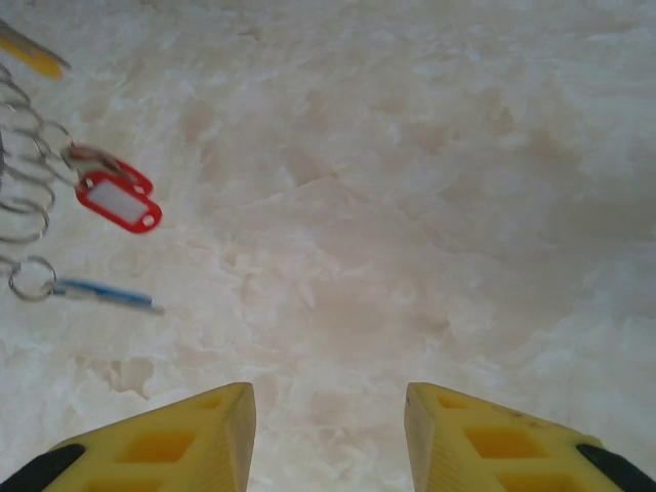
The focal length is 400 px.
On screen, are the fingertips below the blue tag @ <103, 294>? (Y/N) Y.
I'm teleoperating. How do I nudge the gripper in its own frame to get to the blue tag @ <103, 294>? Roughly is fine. Left 18 centimeters, down 10 centimeters, forward 21 centimeters.
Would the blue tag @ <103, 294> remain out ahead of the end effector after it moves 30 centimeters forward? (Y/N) N.
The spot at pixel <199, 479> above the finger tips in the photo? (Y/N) N.
